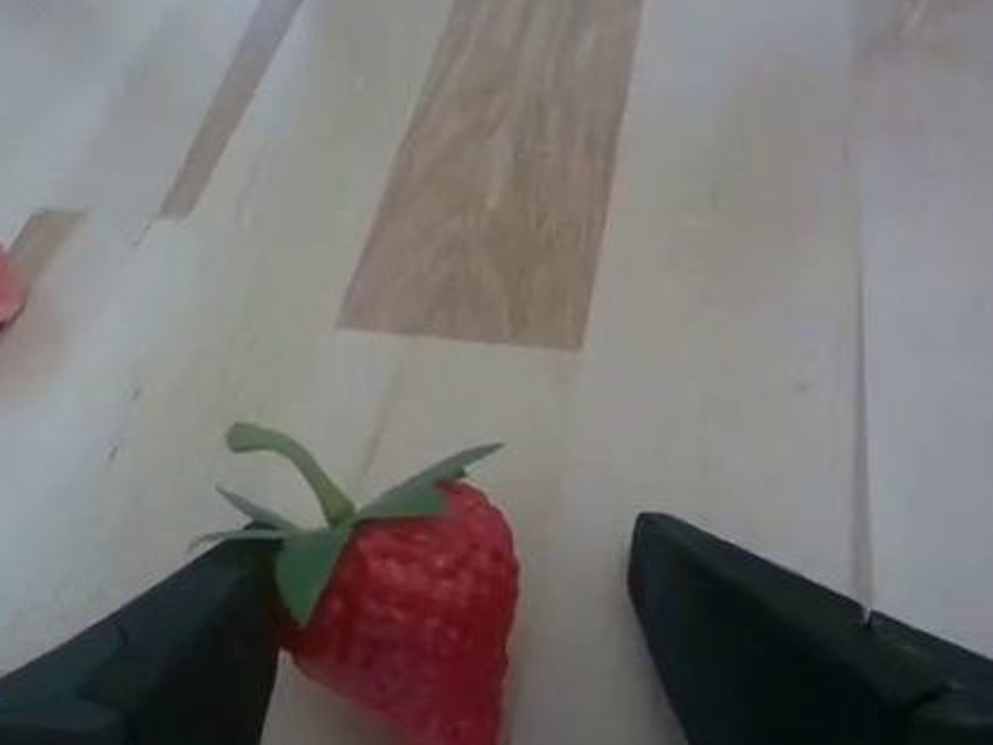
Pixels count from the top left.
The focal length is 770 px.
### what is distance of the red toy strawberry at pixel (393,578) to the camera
3.6 in.

